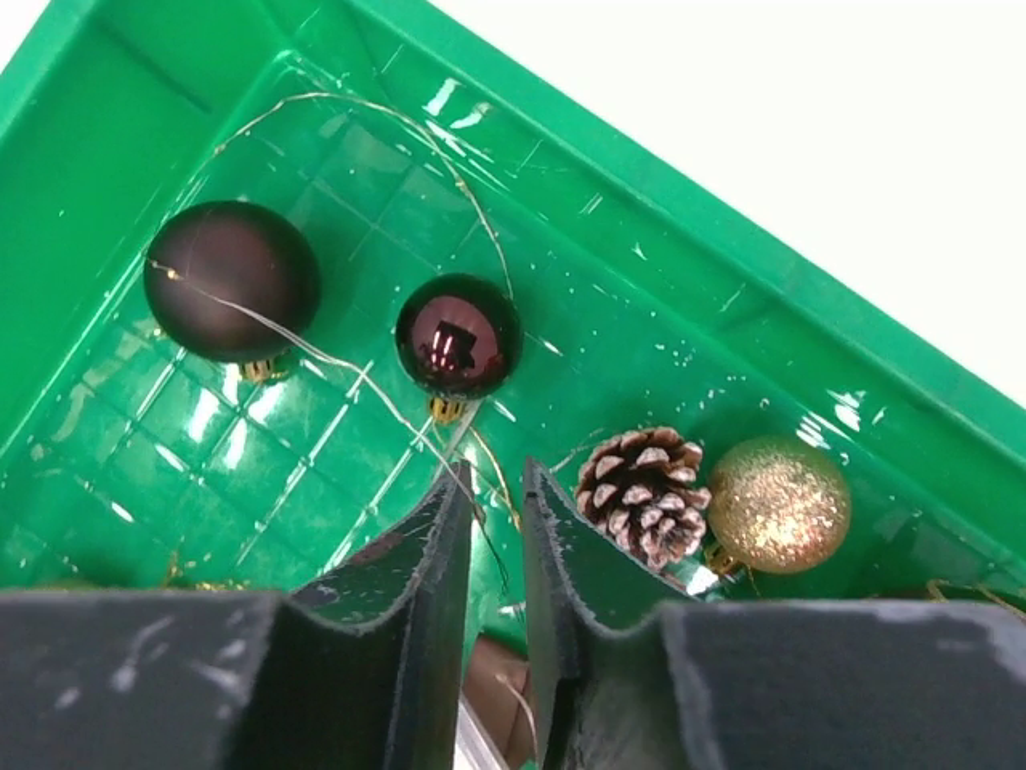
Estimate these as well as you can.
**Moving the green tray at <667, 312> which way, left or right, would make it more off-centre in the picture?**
right

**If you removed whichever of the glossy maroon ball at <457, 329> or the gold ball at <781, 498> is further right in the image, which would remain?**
the glossy maroon ball

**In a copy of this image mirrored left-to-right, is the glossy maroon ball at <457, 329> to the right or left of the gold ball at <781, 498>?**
right

